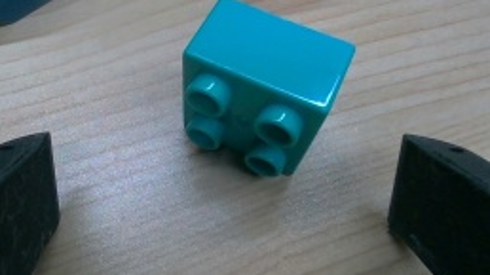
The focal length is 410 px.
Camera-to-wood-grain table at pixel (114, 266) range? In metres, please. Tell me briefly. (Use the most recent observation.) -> About 0.096 meters.
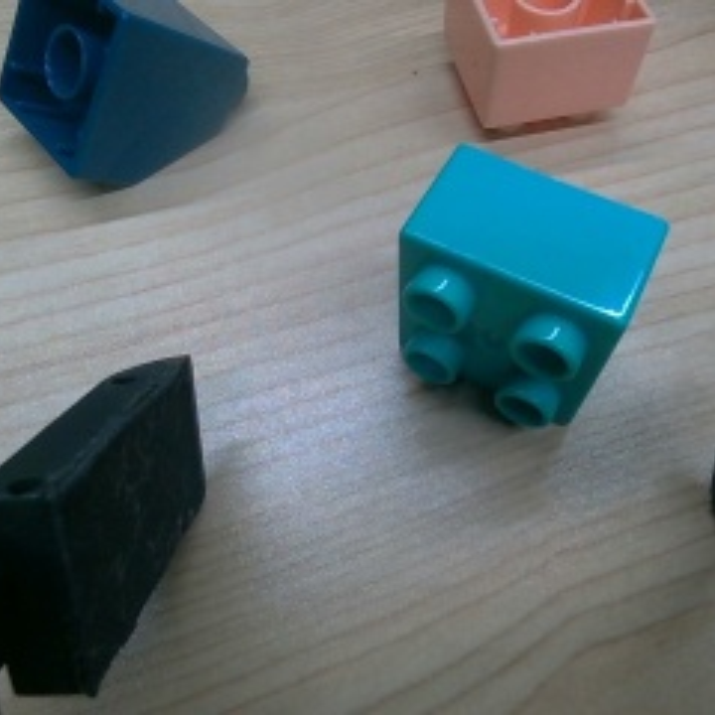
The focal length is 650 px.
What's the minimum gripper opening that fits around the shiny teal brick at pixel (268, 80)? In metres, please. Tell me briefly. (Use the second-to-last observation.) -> Somewhere near 0.032 meters.
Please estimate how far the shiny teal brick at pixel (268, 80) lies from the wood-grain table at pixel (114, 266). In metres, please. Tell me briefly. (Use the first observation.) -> That's roughly 0.055 meters.
